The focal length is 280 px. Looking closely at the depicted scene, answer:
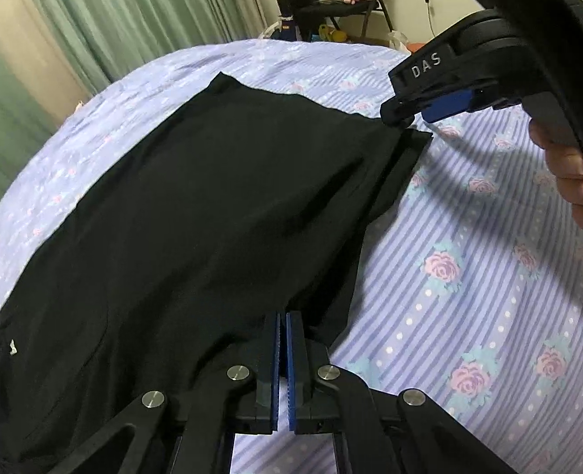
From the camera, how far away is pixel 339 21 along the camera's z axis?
1.697 meters

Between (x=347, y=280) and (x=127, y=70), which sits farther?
(x=127, y=70)

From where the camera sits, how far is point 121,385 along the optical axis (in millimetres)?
114

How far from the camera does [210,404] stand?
0.193 ft

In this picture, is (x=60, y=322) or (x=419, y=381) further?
(x=60, y=322)

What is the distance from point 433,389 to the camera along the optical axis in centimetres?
10.0

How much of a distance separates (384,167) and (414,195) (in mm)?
27

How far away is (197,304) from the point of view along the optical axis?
13.8 centimetres

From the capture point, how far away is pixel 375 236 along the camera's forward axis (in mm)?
153

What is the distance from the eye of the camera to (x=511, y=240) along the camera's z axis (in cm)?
12.9

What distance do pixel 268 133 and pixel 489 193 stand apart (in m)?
0.181

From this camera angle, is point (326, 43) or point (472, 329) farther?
point (326, 43)

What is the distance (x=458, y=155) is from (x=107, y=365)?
27.9 centimetres

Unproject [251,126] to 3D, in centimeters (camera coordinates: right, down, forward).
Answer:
(-3.6, -10.2, 23.9)

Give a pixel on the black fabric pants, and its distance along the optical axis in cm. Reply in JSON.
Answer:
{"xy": [205, 232], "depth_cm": 16.7}

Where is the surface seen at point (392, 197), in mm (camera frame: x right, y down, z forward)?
(63, -25, 164)

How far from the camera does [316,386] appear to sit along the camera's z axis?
0.233 ft

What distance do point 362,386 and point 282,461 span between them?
67 millimetres
